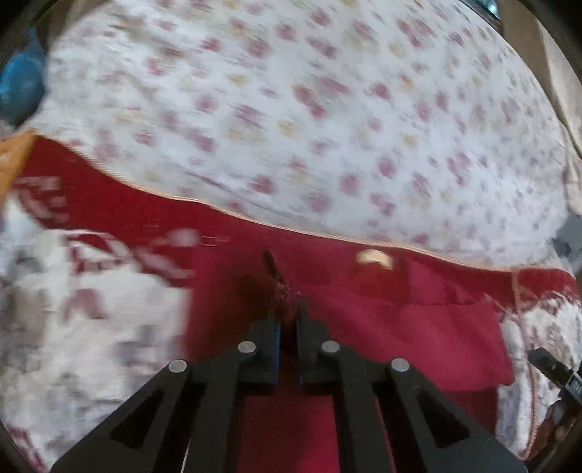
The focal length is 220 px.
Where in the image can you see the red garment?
(400, 327)

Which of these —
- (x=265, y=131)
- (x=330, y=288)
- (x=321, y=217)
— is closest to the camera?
(x=330, y=288)

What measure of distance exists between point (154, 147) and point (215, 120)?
0.326ft

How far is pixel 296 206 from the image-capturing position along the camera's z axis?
29.8 centimetres

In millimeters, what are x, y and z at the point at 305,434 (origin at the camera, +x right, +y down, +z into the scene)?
(13, 136, 116)

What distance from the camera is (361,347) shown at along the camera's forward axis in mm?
179

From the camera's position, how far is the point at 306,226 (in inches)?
12.35

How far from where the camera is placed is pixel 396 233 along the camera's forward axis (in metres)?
0.32

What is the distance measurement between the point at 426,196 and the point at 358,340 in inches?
9.40

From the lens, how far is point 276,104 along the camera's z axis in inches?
9.79

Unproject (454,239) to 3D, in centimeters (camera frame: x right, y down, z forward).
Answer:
(29.3, -0.8, 31.5)

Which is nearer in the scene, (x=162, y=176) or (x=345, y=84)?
(x=345, y=84)

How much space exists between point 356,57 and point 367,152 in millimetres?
142

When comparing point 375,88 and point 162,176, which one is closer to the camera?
point 375,88

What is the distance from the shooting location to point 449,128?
10.05 inches

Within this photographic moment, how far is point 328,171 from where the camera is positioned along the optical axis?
27.6 cm

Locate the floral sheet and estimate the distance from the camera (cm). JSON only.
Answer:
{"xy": [327, 108], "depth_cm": 24.8}

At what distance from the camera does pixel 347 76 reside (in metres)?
0.23
